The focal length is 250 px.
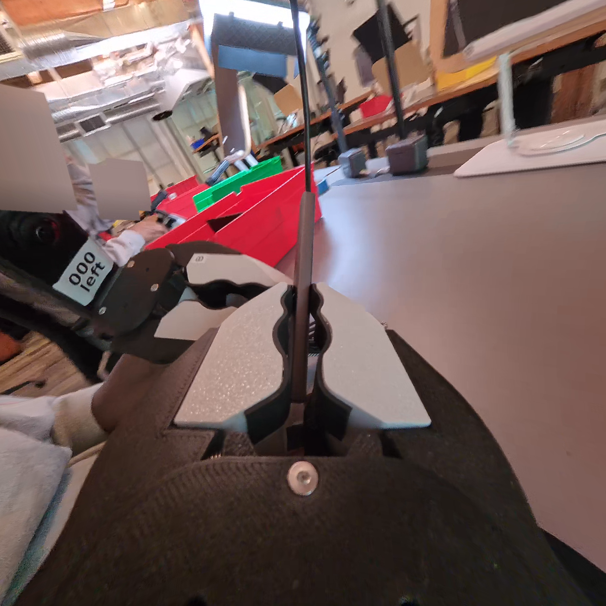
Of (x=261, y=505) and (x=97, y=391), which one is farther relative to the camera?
(x=97, y=391)

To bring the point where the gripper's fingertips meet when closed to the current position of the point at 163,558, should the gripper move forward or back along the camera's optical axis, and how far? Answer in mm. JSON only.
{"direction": "back", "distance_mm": 105}

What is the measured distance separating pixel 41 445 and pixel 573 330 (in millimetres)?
380

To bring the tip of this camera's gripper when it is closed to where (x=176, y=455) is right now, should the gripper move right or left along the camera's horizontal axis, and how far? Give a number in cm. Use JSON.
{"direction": "left", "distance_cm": 2.8}

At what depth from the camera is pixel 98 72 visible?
14.929 ft

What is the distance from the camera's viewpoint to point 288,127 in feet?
9.56

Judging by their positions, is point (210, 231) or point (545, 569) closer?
point (545, 569)

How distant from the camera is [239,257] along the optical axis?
0.579ft

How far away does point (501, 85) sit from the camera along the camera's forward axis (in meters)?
0.40

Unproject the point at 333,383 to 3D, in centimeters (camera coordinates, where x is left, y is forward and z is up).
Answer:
(-0.9, 7.5, -2.3)

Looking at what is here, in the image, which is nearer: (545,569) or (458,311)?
(545,569)

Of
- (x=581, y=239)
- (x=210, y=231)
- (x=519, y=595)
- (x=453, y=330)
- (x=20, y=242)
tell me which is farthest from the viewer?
(x=210, y=231)

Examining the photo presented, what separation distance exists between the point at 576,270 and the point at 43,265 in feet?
1.22

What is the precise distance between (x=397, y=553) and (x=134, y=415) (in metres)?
0.06

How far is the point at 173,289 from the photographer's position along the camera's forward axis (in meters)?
0.18

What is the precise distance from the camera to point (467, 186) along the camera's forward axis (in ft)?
1.31

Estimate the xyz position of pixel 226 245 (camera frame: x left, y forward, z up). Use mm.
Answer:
(104, 348, 79)

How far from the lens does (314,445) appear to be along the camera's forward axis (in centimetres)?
16.6

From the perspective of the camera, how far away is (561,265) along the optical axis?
21.5cm

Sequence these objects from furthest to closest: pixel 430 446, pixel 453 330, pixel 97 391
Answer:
pixel 97 391, pixel 453 330, pixel 430 446

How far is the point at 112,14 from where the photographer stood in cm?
328.9

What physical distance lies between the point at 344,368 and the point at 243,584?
5.1cm

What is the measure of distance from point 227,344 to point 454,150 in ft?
2.28

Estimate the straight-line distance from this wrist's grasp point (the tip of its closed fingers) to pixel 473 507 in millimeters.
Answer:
113

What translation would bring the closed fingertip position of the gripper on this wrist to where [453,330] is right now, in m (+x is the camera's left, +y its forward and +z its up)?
(-0.122, 0.061, -0.031)

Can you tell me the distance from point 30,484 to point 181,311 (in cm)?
13.8

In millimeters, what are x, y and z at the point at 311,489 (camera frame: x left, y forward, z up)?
(-2, 50, -37)
